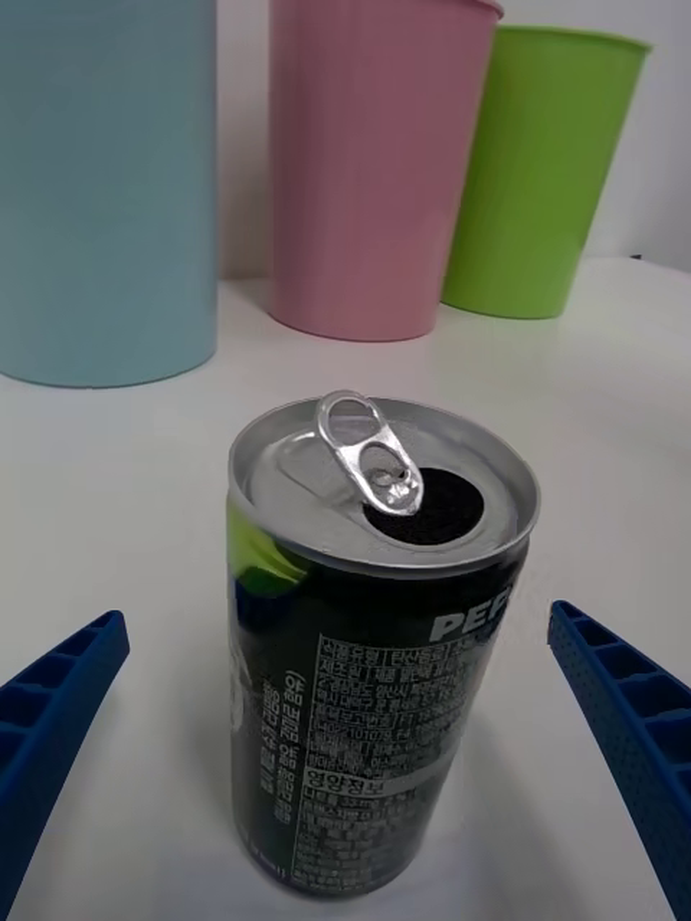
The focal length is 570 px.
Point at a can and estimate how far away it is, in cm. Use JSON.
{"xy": [367, 586], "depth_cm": 7.9}
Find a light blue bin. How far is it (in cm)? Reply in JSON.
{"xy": [108, 141], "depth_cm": 27.4}
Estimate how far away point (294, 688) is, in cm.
9.3
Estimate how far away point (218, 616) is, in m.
0.197
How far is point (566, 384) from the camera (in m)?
0.414
